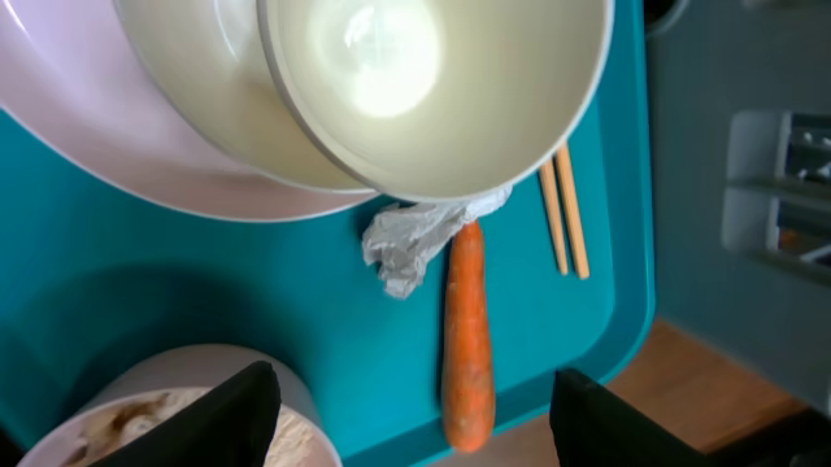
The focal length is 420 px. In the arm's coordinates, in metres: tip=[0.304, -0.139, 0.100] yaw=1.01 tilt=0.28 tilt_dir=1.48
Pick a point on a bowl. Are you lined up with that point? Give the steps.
Bowl: pixel (429, 78)
Going straight down, the gripper lands at: (365, 259)
Offset right in the image ≈ 0.030 m
Offset up in the image ≈ 0.067 m
Image right, in the arm's axes = (cos(yaw), sin(yaw)) = (cos(1.01), sin(1.01)) = (0.532, 0.847)
Image up, in the arm's axes = (-sin(yaw), cos(yaw)) = (-0.847, 0.532)
Move = offset right × image right + offset up × image up = 0.030 × (0.532, 0.847) + 0.067 × (-0.847, 0.532) = (-0.041, 0.061) m
Target = tip + move = (0.304, -0.139) + (-0.041, 0.061) = (0.263, -0.078) m
Length of the move = √((-0.041)² + 0.061²) = 0.073 m
Lined up (within 0.02 m)? 0.073 ≥ 0.02, so no
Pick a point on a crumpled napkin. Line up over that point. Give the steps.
Crumpled napkin: pixel (409, 247)
Going straight down, the gripper lands at: (365, 259)
Offset right in the image ≈ 0.015 m
Offset up in the image ≈ 0.008 m
Image right, in the arm's axes = (cos(yaw), sin(yaw)) = (cos(1.01), sin(1.01)) = (0.532, 0.847)
Image up, in the arm's axes = (-sin(yaw), cos(yaw)) = (-0.847, 0.532)
Move = offset right × image right + offset up × image up = 0.015 × (0.532, 0.847) + 0.008 × (-0.847, 0.532) = (0.001, 0.017) m
Target = tip + move = (0.304, -0.139) + (0.001, 0.017) = (0.305, -0.122) m
Length of the move = √(0.001² + 0.017²) = 0.017 m
Lined up to begin with (within 0.02 m)? 0.017 < 0.02, so yes
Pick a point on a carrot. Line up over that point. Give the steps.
Carrot: pixel (466, 339)
Going straight down, the gripper lands at: (365, 259)
Offset right in the image ≈ 0.049 m
Offset up in the image ≈ -0.050 m
Image right, in the arm's axes = (cos(yaw), sin(yaw)) = (cos(1.01), sin(1.01)) = (0.532, 0.847)
Image up, in the arm's axes = (-sin(yaw), cos(yaw)) = (-0.847, 0.532)
Move = offset right × image right + offset up × image up = 0.049 × (0.532, 0.847) + (-0.050) × (-0.847, 0.532) = (0.068, 0.015) m
Target = tip + move = (0.304, -0.139) + (0.068, 0.015) = (0.372, -0.124) m
Length of the move = √(0.068² + 0.015²) = 0.070 m
Lined up to begin with (within 0.02 m)? 0.070 ≥ 0.02, so no
